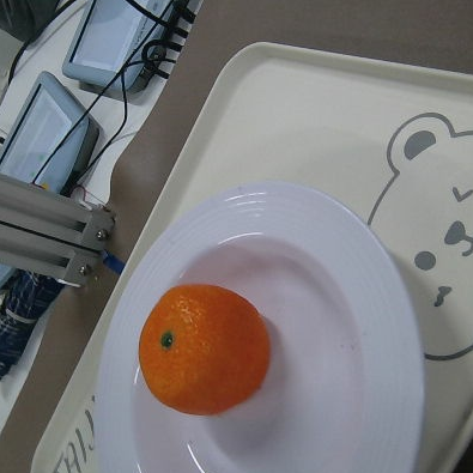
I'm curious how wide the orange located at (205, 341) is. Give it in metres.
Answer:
About 0.068 metres
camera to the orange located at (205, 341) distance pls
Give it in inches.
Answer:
About 10.9 inches
